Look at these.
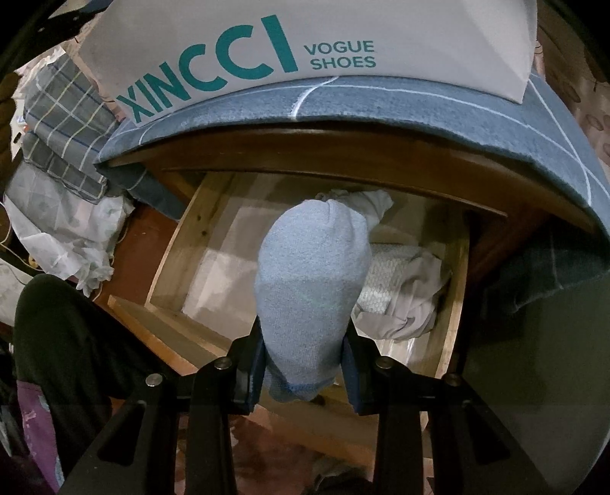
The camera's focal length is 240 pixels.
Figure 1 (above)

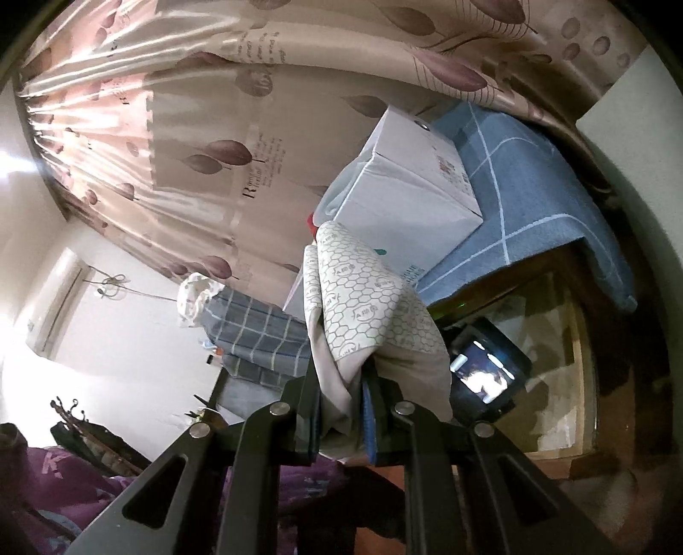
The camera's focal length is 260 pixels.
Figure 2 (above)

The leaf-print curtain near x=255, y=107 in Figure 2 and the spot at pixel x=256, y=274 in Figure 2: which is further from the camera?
the spot at pixel x=256, y=274 in Figure 2

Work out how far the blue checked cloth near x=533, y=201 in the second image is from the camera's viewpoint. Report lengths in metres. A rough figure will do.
around 0.14 metres

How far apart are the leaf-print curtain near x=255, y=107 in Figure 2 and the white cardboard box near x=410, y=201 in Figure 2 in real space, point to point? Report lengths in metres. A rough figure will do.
around 0.46 metres

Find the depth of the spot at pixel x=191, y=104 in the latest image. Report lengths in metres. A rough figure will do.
around 0.42 metres

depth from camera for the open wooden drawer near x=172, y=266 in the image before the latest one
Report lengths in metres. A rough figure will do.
around 0.30 metres

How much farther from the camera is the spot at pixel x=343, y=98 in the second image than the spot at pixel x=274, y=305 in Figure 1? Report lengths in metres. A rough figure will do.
0.32 metres

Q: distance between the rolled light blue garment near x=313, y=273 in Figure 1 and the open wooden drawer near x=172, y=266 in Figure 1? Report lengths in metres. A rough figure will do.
around 0.28 metres

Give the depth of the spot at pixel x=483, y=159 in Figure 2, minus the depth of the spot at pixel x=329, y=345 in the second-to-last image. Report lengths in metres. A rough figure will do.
0.13 metres

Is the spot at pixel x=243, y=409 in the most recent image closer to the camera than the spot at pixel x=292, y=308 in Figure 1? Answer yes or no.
no

